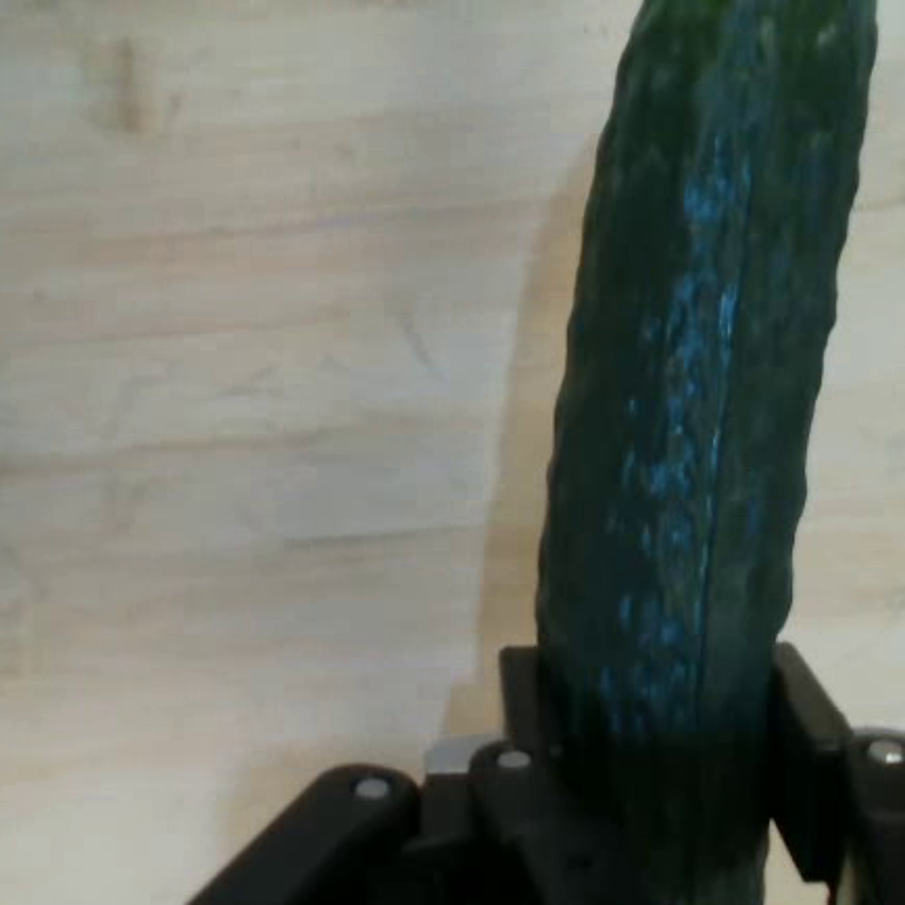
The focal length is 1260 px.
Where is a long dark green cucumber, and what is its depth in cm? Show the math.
Location: (724, 182)
Edges: (556, 426), (804, 459)
Apparent size = sqrt((804 - 556)**2 + (459 - 426)**2) = 250 px
True size ~ 3.1 cm
Distance from the camera = focal length * true size / apparent size = 1260 * 3.1 / 250 = 15.6 cm
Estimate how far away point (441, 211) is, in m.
0.273
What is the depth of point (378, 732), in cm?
25.7
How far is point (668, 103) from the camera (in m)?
0.147
